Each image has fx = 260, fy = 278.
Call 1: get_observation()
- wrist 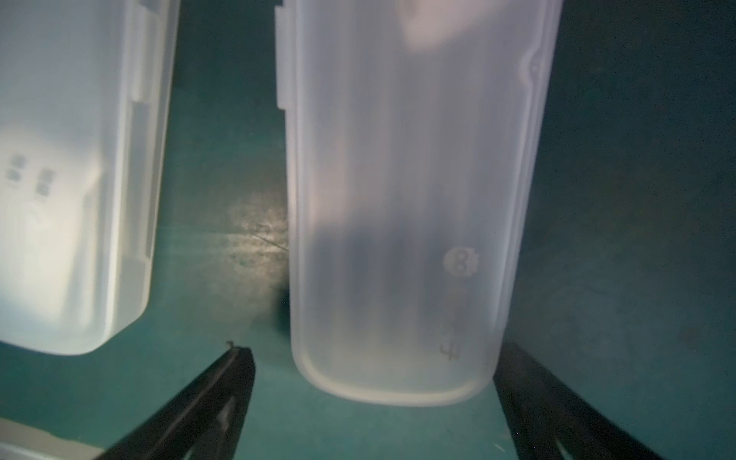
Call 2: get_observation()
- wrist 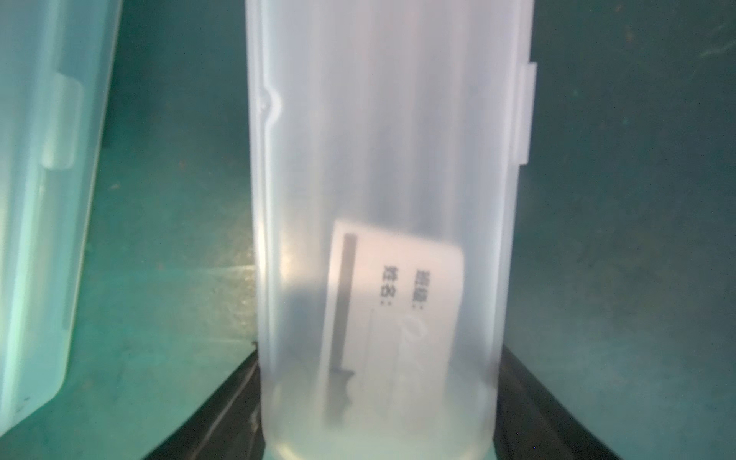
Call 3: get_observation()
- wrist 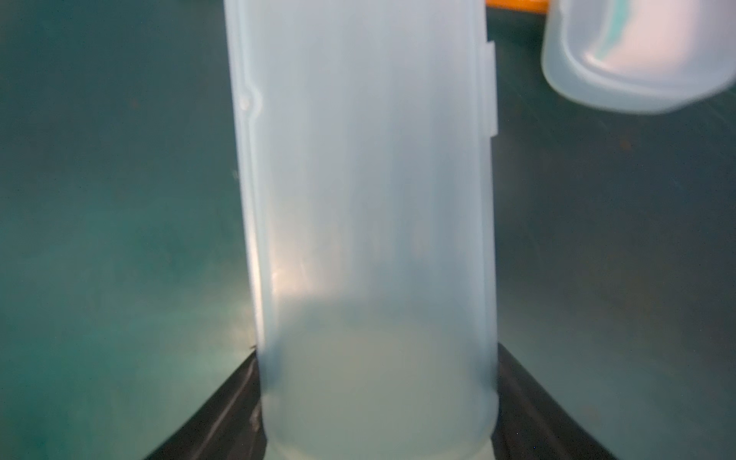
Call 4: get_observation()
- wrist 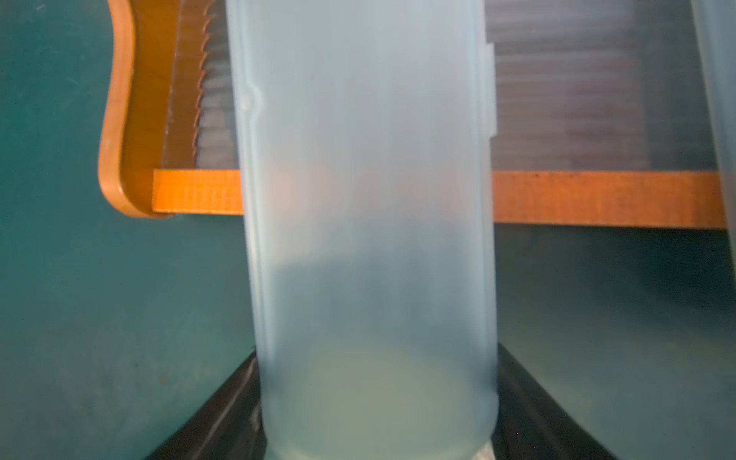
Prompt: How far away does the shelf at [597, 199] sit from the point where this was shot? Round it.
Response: Around 10 cm.

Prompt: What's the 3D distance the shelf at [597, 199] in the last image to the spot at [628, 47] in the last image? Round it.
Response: approx 8 cm

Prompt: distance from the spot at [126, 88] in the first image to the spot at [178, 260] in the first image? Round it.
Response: Roughly 6 cm in a straight line.

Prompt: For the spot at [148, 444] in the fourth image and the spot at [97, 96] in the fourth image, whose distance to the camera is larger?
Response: The spot at [97, 96] in the fourth image is the farther one.

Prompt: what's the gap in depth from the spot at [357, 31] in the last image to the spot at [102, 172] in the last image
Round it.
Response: Looks like 4 cm.

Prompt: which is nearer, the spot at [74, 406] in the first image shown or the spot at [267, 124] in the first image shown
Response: That would be the spot at [267, 124] in the first image shown.

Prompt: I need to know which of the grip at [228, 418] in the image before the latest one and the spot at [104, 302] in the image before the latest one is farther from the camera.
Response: The spot at [104, 302] in the image before the latest one is further.

